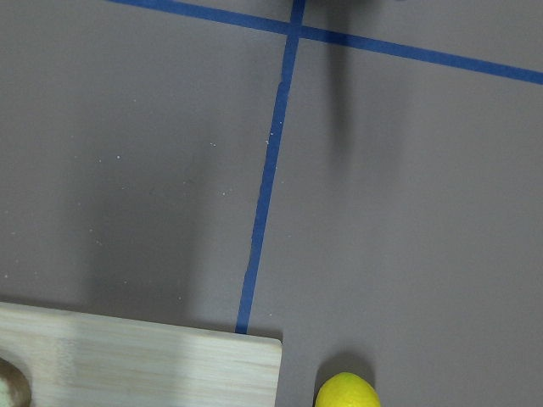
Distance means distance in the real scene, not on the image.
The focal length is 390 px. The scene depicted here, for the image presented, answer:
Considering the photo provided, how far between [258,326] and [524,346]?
23.6 cm

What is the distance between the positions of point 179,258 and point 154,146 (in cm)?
9.6

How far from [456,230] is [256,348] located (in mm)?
198

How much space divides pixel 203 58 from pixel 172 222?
0.458ft

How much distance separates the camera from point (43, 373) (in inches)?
12.33

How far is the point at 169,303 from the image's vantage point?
0.33 m

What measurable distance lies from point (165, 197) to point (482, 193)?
0.27 metres

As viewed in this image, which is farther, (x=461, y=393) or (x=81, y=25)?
(x=461, y=393)

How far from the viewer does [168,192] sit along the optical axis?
0.33 m

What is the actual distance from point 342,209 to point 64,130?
0.789ft

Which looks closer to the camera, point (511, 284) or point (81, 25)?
point (81, 25)

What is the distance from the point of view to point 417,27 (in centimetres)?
33.3

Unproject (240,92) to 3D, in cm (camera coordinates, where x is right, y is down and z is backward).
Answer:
(-2.7, -9.2, -32.9)

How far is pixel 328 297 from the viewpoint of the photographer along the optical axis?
1.102 ft

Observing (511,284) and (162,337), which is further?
(511,284)

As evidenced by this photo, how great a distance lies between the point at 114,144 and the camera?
0.33 m

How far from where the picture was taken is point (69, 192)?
325 mm

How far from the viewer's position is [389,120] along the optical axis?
1.097 feet

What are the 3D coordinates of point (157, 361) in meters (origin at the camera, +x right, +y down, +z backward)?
(-0.093, 0.129, -0.318)

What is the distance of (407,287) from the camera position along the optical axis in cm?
33.9

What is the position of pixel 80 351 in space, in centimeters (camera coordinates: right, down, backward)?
(-15.4, 12.0, -31.4)
